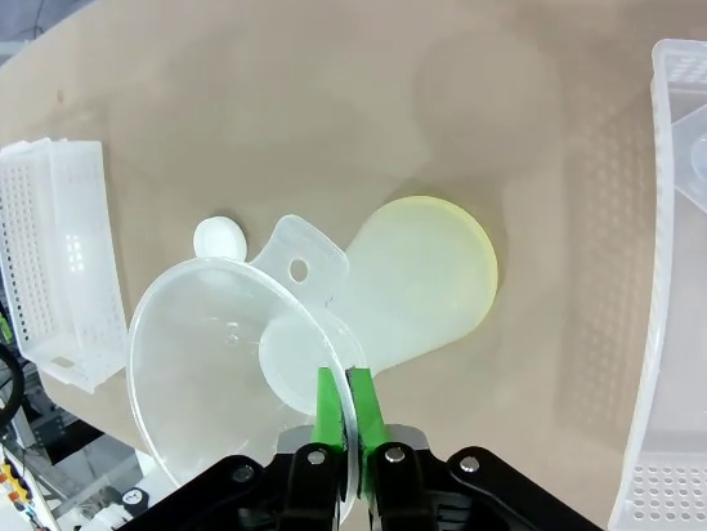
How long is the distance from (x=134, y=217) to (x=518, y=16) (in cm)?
41.2

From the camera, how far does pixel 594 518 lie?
31.1 centimetres

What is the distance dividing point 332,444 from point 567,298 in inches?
9.32

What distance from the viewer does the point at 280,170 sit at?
36.7cm

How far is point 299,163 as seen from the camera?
1.173ft

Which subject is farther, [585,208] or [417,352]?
[417,352]

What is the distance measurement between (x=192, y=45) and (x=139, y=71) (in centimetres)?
7.9

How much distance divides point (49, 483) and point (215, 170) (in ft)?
6.549

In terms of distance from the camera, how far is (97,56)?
437 millimetres

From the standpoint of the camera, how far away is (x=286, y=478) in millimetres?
100

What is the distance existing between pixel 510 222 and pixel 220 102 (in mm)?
259

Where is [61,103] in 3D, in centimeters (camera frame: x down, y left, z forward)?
(-20.8, 36.9, 48.6)

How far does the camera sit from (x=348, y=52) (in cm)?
31.8

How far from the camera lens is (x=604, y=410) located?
293 millimetres

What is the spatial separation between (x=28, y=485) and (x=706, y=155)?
2025mm

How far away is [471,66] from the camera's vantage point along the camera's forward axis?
283 millimetres

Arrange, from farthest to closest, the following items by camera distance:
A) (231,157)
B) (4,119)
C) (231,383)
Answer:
1. (4,119)
2. (231,157)
3. (231,383)

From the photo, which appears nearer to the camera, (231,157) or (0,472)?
(231,157)

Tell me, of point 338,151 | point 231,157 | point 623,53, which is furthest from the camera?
point 231,157

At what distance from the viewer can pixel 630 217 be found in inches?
10.25

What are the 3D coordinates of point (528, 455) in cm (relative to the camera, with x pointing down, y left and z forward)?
(14.8, -13.8, 32.7)

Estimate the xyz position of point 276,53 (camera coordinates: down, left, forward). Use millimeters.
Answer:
(-169, 60, 342)

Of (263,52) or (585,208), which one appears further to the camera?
(263,52)
